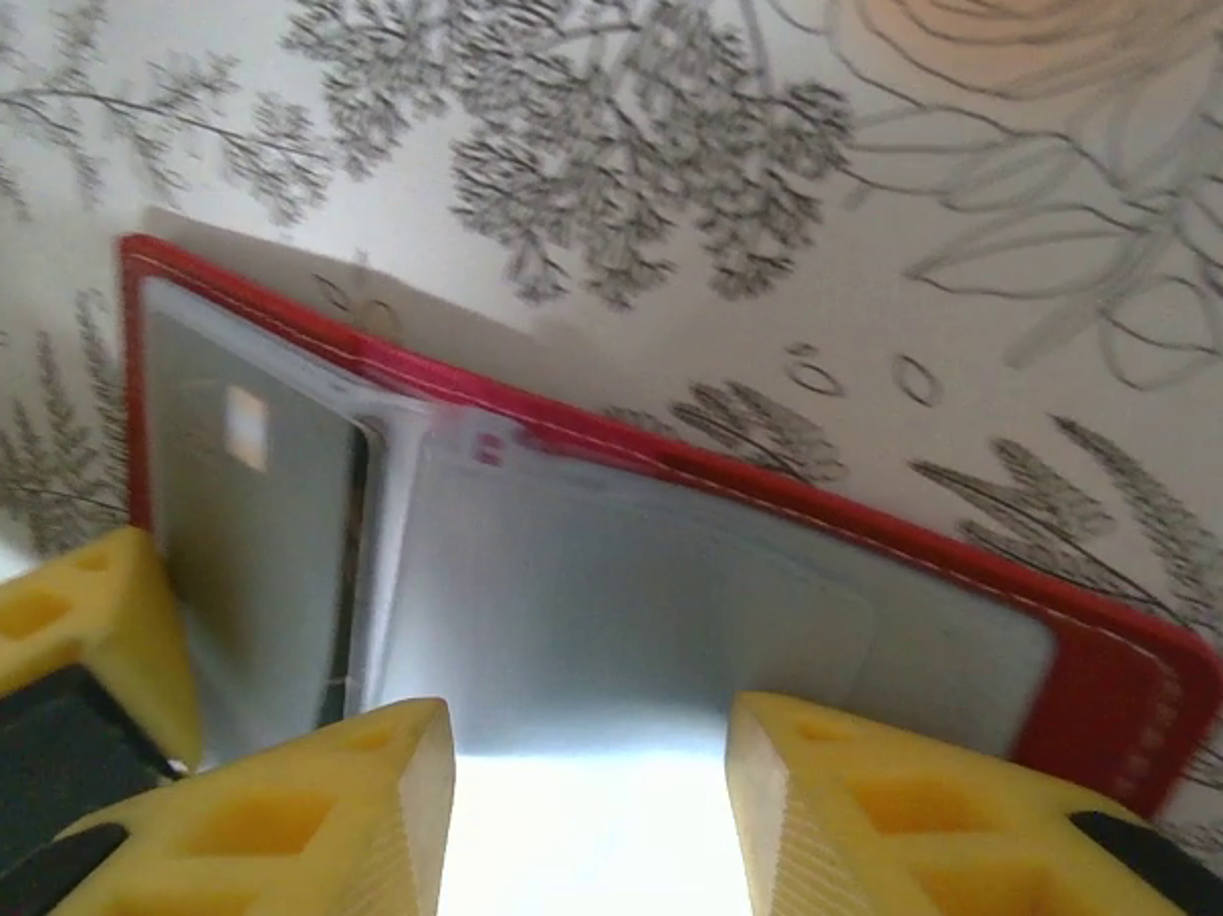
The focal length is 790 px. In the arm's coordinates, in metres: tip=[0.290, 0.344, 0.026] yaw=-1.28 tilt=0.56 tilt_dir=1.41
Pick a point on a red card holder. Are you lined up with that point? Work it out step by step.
Red card holder: at (1127, 703)
Where the gripper would land: (633, 688)
Offset right in the image ≈ 0.053 m
Offset up in the image ≈ 0.010 m
Image right, in the arm's axes = (cos(yaw), sin(yaw)) = (cos(-1.28), sin(-1.28)) = (0.287, -0.958)
Image up, in the arm's axes = (-sin(yaw), cos(yaw)) = (0.958, 0.287)
Move = offset right × image right + offset up × image up = 0.053 × (0.287, -0.958) + 0.010 × (0.958, 0.287) = (0.025, -0.048) m
Goal = tip + move = (0.290, 0.344) + (0.025, -0.048) = (0.315, 0.296) m
Length of the move = √(0.025² + (-0.048)²) = 0.054 m
Lined up (within 0.02 m)? 0.054 ≥ 0.02, so no
